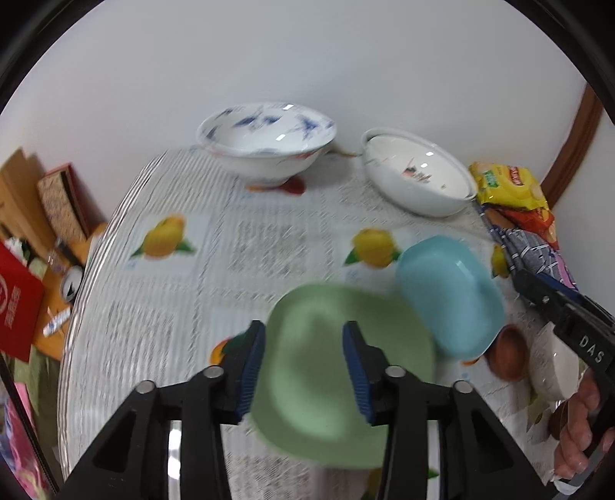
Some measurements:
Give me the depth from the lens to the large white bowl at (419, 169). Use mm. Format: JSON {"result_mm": 366}
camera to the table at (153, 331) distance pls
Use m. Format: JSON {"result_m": 0.183}
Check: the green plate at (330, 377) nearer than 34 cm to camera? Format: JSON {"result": true}
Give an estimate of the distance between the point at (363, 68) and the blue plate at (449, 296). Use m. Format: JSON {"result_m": 0.360}
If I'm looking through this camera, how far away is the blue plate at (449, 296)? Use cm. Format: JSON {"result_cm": 23.5}
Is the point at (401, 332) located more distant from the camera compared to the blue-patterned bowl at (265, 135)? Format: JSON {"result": false}
